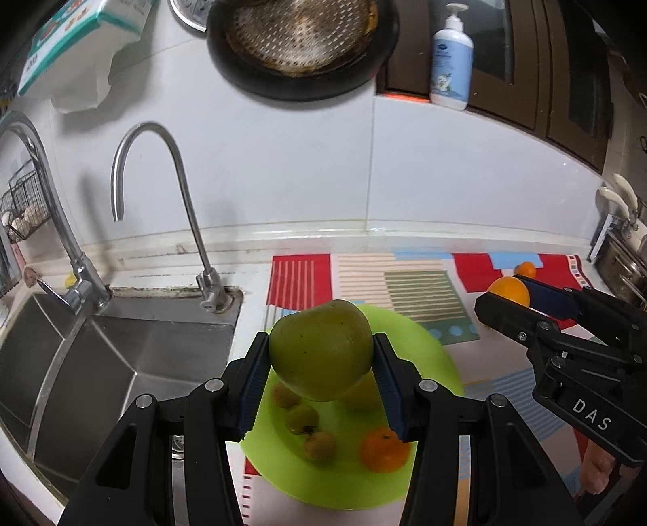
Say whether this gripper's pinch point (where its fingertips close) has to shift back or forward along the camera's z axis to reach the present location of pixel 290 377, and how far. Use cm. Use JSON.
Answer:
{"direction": "back", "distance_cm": 3.1}

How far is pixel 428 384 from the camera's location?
7.6cm

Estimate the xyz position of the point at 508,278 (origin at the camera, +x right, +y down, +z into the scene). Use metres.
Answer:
(0.117, 0.002, 0.123)

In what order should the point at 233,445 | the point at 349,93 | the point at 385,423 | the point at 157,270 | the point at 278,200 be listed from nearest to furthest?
the point at 233,445 → the point at 385,423 → the point at 349,93 → the point at 278,200 → the point at 157,270

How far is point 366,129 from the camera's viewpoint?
28.4cm

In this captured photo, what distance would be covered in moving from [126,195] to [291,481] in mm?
463

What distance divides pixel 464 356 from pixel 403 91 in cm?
39.0

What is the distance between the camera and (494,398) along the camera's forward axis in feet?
0.207

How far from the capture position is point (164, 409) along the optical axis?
2.60 inches

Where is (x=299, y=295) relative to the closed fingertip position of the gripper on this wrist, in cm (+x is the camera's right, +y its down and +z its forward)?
(-2.8, -0.8, 20.0)

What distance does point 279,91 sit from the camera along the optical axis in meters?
0.232

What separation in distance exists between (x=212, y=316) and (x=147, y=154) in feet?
0.887

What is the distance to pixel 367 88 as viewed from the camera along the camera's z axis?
0.246m

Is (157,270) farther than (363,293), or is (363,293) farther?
(157,270)

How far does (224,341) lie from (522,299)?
319 millimetres

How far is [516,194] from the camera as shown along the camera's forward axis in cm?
33.4

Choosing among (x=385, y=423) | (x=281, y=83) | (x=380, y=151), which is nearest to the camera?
(x=385, y=423)

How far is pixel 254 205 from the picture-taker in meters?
0.352

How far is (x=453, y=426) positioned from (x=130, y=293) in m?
0.482

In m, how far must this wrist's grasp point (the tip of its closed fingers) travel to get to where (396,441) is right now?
0.111

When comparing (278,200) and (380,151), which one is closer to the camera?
(380,151)

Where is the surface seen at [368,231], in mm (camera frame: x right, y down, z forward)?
(75, -68, 381)

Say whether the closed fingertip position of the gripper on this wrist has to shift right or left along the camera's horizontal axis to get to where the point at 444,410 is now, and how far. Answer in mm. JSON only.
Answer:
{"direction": "right", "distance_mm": 40}

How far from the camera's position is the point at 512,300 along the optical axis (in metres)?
0.105

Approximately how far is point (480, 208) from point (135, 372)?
598mm

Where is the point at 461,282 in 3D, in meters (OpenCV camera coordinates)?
(0.224, 0.011, 0.349)

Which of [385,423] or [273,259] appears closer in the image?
[385,423]
